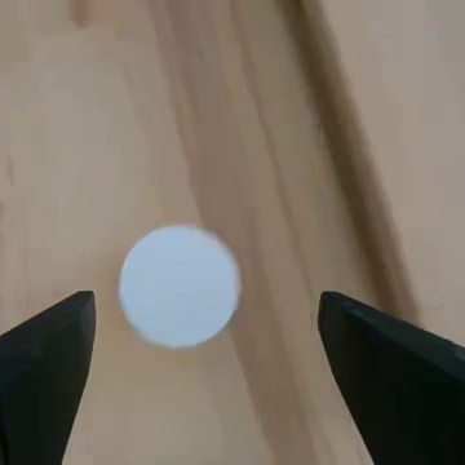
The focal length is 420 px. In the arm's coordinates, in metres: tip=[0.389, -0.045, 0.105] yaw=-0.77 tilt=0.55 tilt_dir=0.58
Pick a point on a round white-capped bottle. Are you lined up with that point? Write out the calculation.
Round white-capped bottle: at (178, 284)
Where the gripper would land: (186, 309)
Offset right in the picture ~ -0.003 m
Offset up in the picture ~ 0.009 m
Picture right, in the arm's axes = (cos(yaw), sin(yaw)) = (cos(-0.77), sin(-0.77)) = (0.718, -0.696)
Picture up, in the arm's axes = (-sin(yaw), cos(yaw)) = (0.696, 0.718)
Move = offset right * picture right + offset up * picture up = -0.003 * (0.718, -0.696) + 0.009 * (0.696, 0.718) = (0.004, 0.009) m
New position = tip + move = (0.389, -0.045) + (0.004, 0.009) = (0.393, -0.036) m
Distance to move = sqrt(0.004**2 + 0.009**2) = 0.010 m
Lined up (within 0.02 m)? 0.010 < 0.02, so yes
